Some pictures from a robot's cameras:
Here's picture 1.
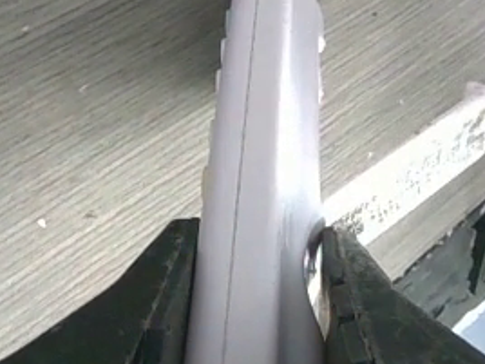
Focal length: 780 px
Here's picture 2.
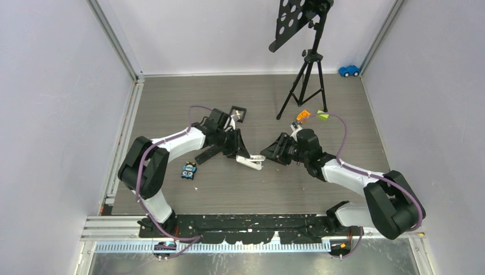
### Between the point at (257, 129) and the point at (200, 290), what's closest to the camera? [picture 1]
point at (200, 290)

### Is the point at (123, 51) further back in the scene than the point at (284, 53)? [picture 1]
yes

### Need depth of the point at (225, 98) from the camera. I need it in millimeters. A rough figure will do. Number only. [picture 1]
148

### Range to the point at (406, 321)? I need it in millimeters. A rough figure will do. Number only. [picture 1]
94

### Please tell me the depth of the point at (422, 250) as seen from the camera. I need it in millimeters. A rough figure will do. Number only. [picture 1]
395

